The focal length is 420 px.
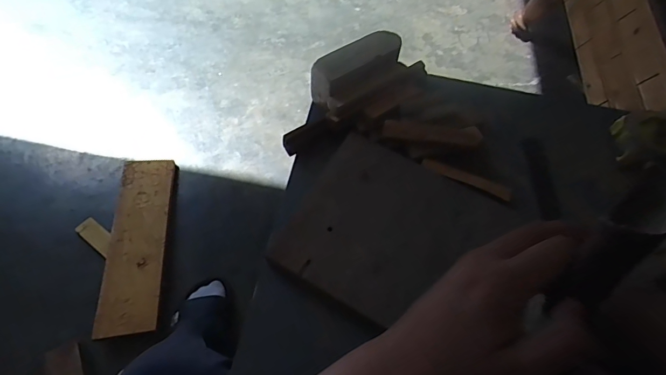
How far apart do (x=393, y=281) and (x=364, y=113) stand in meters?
0.177

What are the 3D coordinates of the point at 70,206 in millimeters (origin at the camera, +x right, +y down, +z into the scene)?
(-611, 43, 975)

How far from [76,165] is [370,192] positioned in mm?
906

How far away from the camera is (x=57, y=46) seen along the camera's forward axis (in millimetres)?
1219

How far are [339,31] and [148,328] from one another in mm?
998

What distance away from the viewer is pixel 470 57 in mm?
1288

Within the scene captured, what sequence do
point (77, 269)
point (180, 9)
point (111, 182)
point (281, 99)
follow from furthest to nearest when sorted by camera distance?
point (180, 9) → point (281, 99) → point (111, 182) → point (77, 269)

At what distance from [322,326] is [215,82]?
0.975 metres

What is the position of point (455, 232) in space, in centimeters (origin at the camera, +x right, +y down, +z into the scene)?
(11.4, 4.2, 39.3)

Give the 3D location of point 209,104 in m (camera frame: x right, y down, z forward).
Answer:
(-0.334, -0.226, 1.137)

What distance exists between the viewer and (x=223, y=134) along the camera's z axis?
1.082m

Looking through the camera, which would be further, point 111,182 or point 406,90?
point 111,182

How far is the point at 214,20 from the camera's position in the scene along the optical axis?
1.301 m

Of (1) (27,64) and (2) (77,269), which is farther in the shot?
(1) (27,64)

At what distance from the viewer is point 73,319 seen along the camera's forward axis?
0.815 metres

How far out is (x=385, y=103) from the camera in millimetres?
441

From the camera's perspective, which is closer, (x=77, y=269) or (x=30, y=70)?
(x=77, y=269)

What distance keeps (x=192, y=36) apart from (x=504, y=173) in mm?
1110

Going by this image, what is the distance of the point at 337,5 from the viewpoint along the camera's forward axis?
1381mm

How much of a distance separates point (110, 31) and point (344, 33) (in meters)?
0.696

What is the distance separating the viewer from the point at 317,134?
16.85 inches

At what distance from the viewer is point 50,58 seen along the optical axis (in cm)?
120.7

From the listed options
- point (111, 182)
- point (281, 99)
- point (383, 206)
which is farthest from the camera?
point (281, 99)
